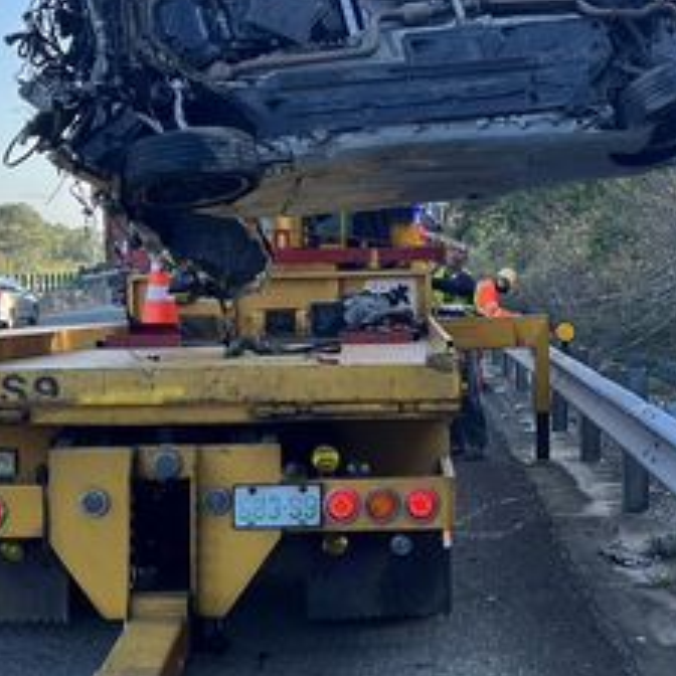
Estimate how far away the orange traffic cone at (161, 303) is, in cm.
737.9
